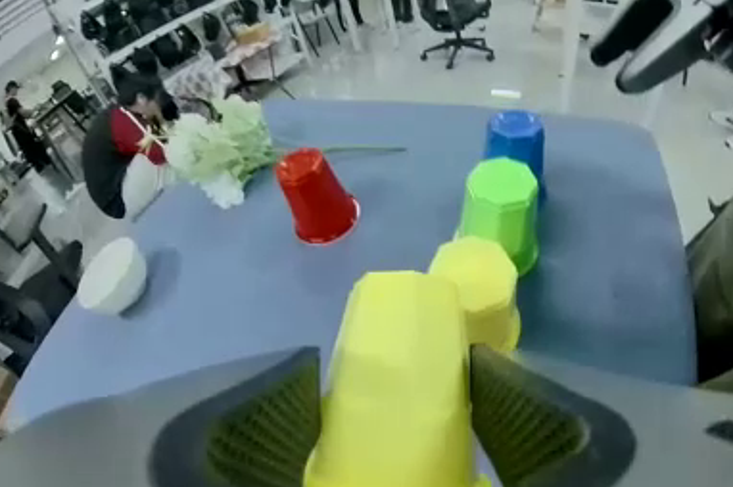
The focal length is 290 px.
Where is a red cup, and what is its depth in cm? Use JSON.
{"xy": [327, 211], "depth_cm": 27.6}
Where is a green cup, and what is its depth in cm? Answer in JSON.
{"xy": [501, 186], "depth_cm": 19.2}
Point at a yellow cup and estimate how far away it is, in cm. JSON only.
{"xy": [394, 449], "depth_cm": 8.3}
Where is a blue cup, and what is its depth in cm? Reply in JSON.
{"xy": [513, 133], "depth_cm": 22.9}
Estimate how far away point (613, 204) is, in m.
0.253
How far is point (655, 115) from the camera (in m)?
1.453
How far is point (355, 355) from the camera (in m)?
0.107
